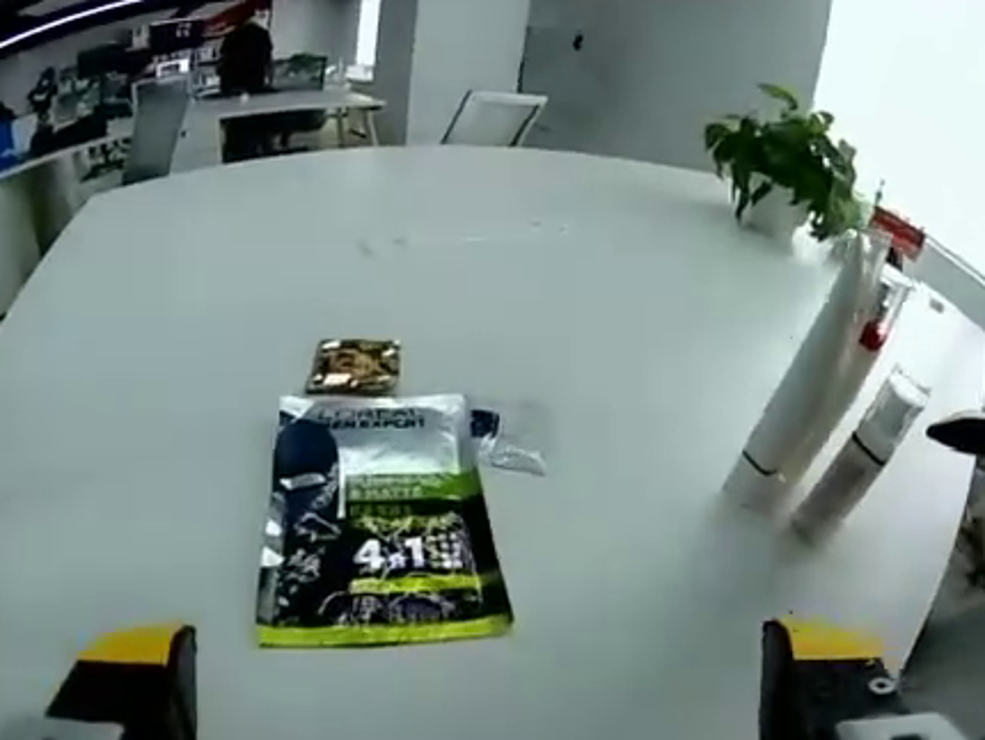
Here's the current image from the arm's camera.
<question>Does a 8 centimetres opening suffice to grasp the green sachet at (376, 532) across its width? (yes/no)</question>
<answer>No</answer>
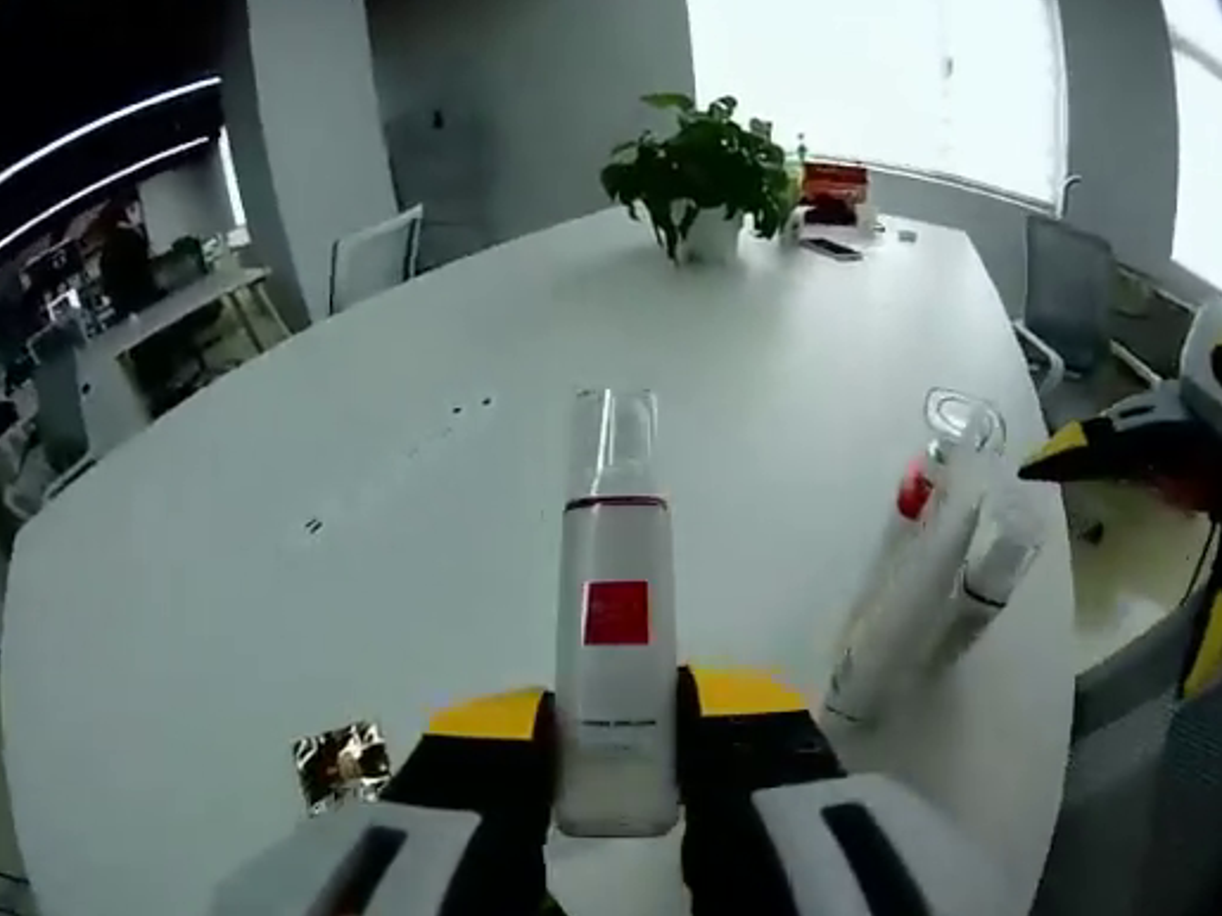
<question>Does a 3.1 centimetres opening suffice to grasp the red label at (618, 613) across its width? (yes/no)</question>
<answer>Yes</answer>
